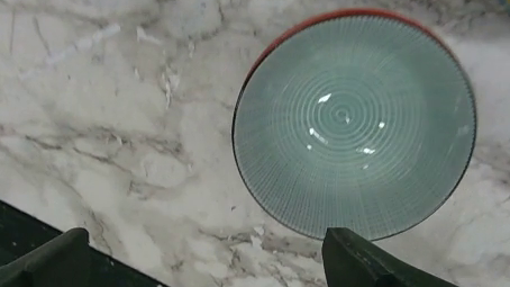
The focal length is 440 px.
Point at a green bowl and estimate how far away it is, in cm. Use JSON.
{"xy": [355, 122], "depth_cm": 25.1}
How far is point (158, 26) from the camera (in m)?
0.283
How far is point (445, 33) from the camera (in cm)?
24.8
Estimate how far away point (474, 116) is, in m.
0.194
